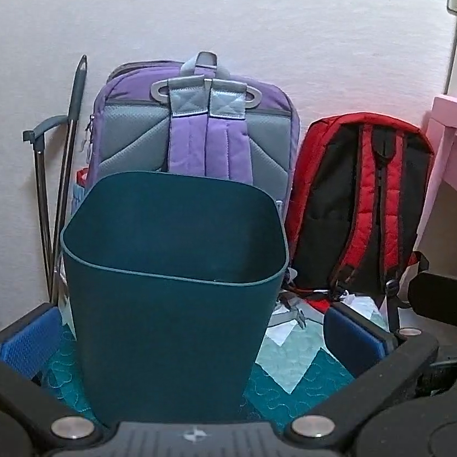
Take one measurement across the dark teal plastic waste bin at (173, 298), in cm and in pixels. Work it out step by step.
True size ~ 19.7 cm
Opposite edges: (71, 299), (278, 294)
Size in the image = sqrt((278 - 71)**2 + (299 - 294)**2) = 207 px
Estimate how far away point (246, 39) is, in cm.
67.5
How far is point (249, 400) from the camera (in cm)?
55.6
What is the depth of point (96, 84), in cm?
70.7
